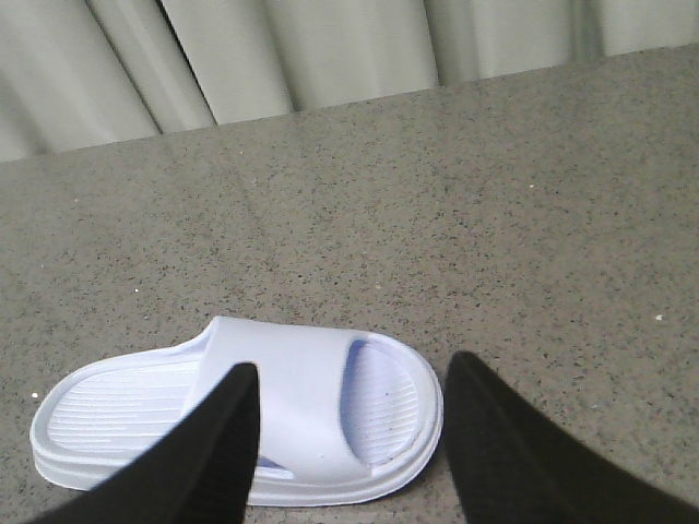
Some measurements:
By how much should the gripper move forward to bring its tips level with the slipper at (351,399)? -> 14 centimeters.
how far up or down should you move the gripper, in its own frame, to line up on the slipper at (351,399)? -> 10 centimeters down.
